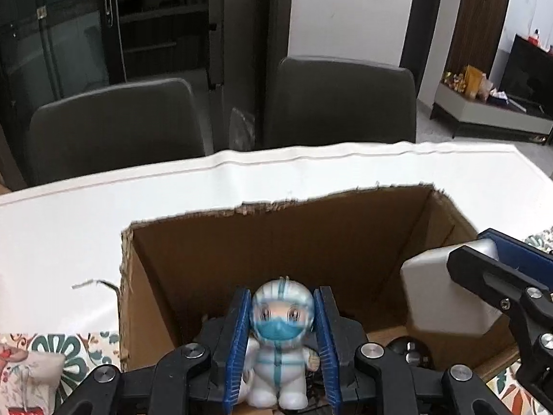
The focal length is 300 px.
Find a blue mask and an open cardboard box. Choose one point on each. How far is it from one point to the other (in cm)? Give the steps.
Blue mask: pixel (281, 329), depth ≈ 9.6 cm
Open cardboard box: pixel (276, 249), depth ≈ 21.4 cm
Gap in the image plane ≈ 1.6 cm
Depth gap = 21.4 − 9.6 = 11.8 cm
Straight-line distance = √(gap in the image plane² + depth gap²) = √(1.6² + 11.8²) = 11.9 cm
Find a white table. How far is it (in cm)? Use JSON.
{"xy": [43, 230], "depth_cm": 34.4}
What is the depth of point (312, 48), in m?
1.133
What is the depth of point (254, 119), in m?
1.548
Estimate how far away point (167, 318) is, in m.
0.213
